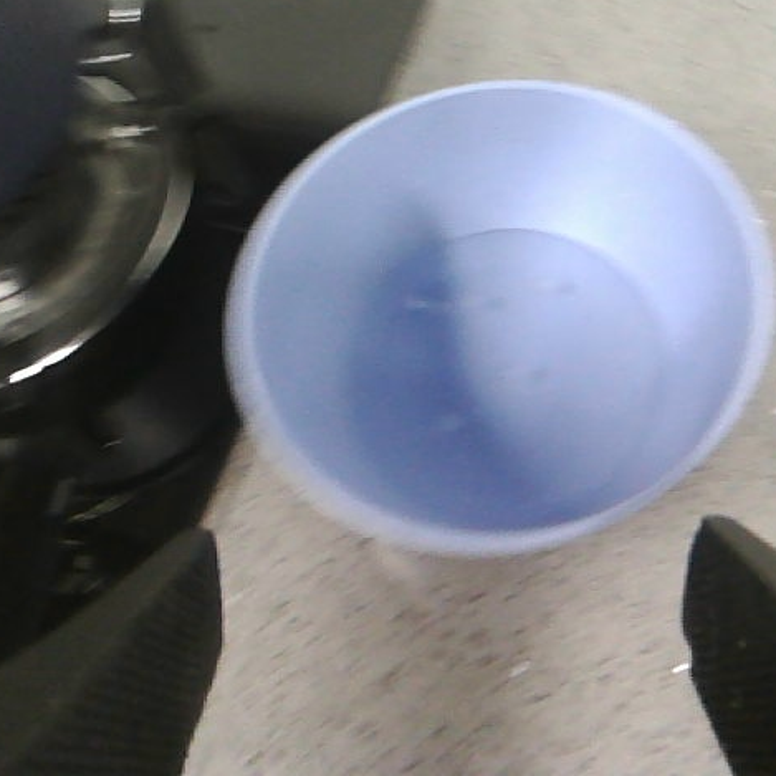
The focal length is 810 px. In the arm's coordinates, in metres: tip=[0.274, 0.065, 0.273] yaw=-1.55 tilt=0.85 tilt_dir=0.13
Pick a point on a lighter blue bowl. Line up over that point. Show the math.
Lighter blue bowl: pixel (500, 313)
Going straight down, the gripper lands at: (529, 691)
Offset right in the image ≈ -0.001 m
Offset up in the image ≈ 0.126 m
Image right, in the arm's axes = (cos(yaw), sin(yaw)) = (cos(-1.55), sin(-1.55)) = (0.021, -1.000)
Image up, in the arm's axes = (-sin(yaw), cos(yaw)) = (1.000, 0.021)
Move = offset right · image right + offset up · image up = -0.001 · (0.021, -1.000) + 0.126 · (1.000, 0.021) = (0.126, 0.004) m
New position = tip + move = (0.274, 0.065) + (0.126, 0.004) = (0.400, 0.069) m
Distance to move = √(0.126² + 0.004²) = 0.126 m
Lined up to begin with (within 0.02 m)? 0.126 ≥ 0.02, so no
